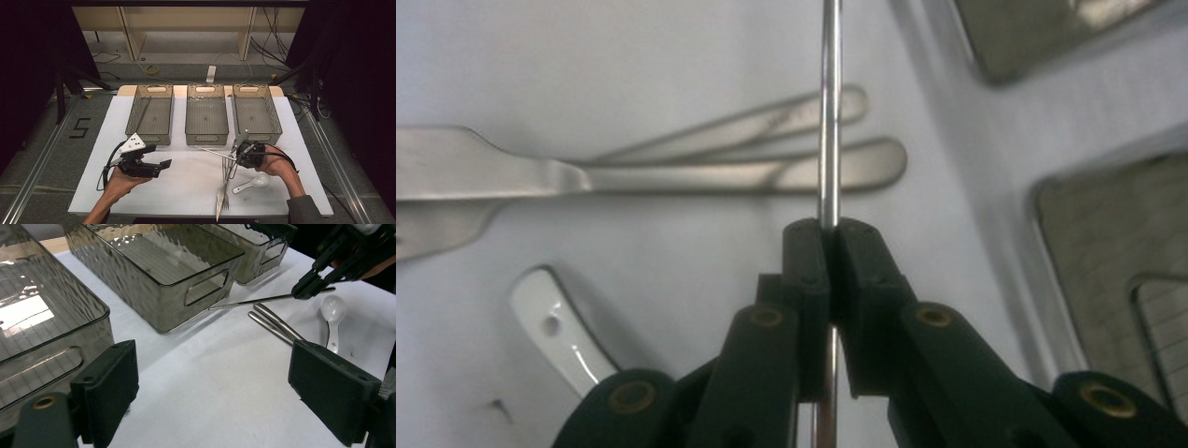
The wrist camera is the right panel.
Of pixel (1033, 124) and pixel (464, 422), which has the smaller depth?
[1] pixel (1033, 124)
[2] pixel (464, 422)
2
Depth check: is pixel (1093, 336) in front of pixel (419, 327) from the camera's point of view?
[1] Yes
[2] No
2
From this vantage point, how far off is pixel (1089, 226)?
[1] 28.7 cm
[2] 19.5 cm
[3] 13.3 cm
3
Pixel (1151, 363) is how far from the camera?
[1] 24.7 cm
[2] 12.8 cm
2
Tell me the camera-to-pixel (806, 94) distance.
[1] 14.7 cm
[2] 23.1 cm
1
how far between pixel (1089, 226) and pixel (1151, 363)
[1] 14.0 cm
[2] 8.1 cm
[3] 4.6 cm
3
